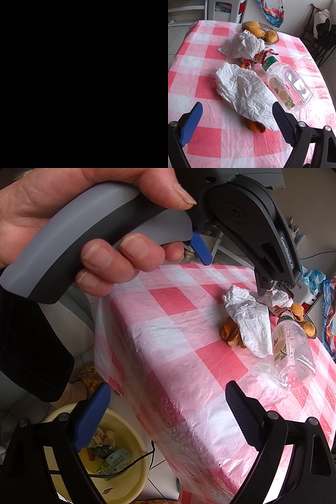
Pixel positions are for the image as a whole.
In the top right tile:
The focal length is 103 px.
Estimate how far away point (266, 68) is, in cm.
22.6
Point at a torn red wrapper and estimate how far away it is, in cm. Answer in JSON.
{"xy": [259, 58], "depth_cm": 23.0}
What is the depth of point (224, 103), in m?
0.190
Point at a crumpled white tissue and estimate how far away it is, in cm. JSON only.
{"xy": [244, 94], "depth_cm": 17.5}
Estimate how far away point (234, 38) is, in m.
0.278
